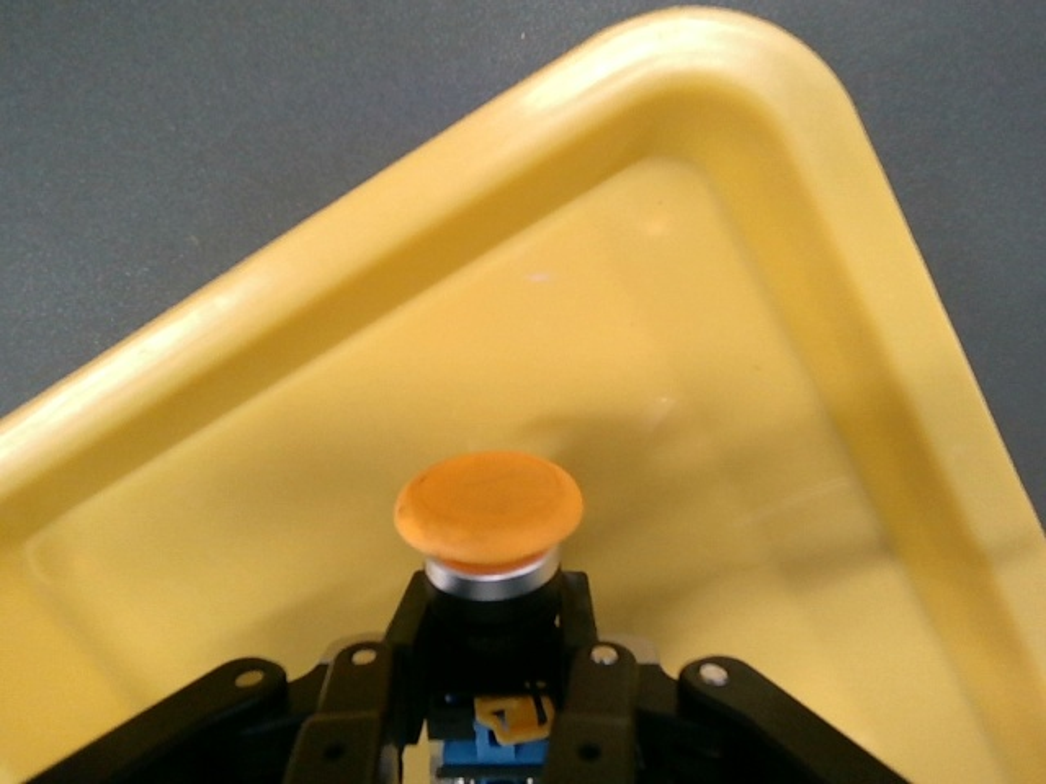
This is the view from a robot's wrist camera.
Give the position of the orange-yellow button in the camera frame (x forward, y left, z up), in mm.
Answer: (126, 8, -24)
